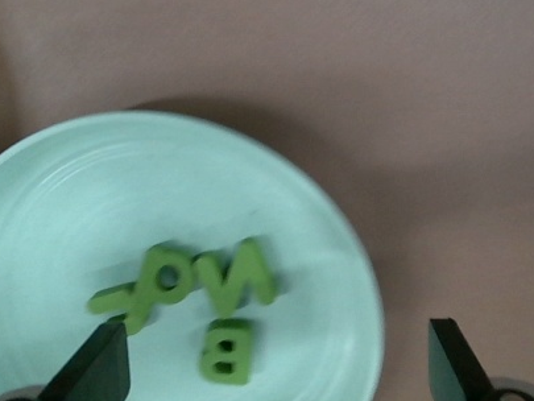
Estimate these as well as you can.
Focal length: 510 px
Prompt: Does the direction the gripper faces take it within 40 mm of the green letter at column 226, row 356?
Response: No

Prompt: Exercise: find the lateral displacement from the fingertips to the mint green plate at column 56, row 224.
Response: Left 106 mm

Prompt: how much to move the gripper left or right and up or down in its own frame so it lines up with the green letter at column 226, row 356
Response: Left 29 mm / down 49 mm

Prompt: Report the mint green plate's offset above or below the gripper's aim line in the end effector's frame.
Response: Up 14 mm

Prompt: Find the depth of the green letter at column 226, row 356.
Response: ~237 mm

